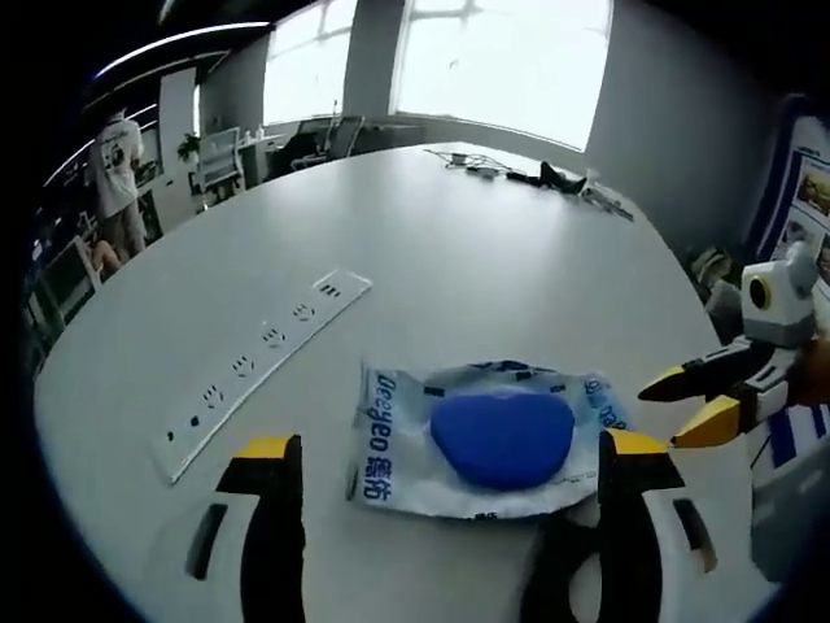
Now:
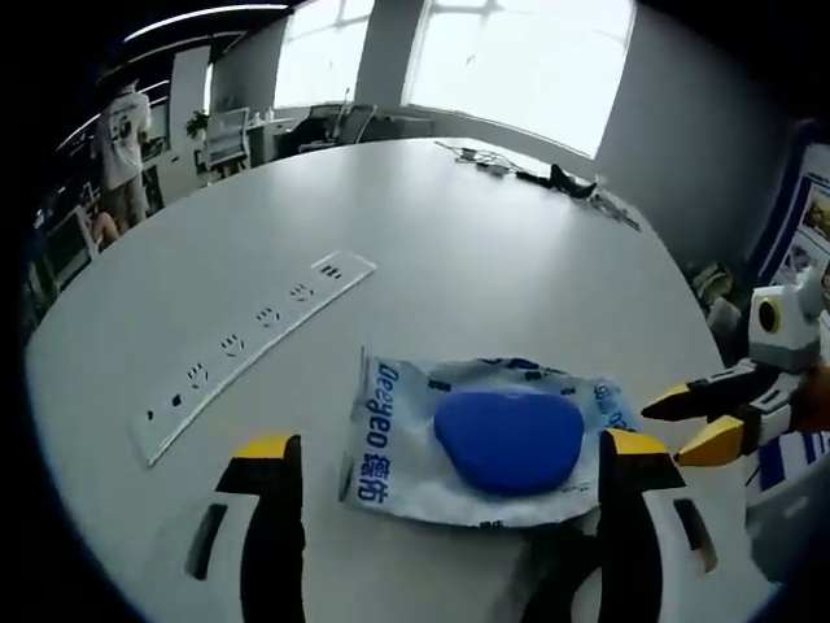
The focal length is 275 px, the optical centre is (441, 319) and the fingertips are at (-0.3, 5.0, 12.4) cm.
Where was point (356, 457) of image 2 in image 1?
[360, 461]
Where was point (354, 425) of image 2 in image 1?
[357, 431]
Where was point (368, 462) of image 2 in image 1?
[372, 464]
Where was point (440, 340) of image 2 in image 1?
[439, 346]
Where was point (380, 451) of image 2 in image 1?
[382, 453]
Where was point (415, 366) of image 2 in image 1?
[410, 375]
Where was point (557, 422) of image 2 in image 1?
[547, 419]
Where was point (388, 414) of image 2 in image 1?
[388, 421]
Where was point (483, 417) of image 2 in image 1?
[476, 418]
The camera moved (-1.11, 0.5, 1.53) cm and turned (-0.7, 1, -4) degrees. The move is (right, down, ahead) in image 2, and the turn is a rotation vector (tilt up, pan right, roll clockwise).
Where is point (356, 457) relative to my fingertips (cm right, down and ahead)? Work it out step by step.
Same point in image 1: (360, 461)
Lens distortion: too large to triangulate
Depth ~ 13.2 cm
Right of the camera ~ -4.7 cm
Down from the camera ~ 7.5 cm
Offset = (right, down, depth) - fingertips = (-4.7, 7.5, 13.2) - (-0.3, 5.0, 12.4) = (-4.4, 2.5, 0.8) cm
Between the fingers? no
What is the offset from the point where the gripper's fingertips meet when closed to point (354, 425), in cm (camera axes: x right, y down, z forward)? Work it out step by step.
Same point in image 1: (357, 431)
Lens distortion: small
Without the rotation = (357, 431) rotated by (0.7, -1, 4) degrees = (345, 421)
Shift in x = 345 - 354 = -9 px, too small to triangulate
Depth ~ 14.3 cm
Right of the camera ~ -5.0 cm
Down from the camera ~ 6.0 cm
Offset = (right, down, depth) - fingertips = (-5.0, 6.0, 14.3) - (-0.3, 5.0, 12.4) = (-4.7, 1.0, 1.9) cm
Between the fingers? no
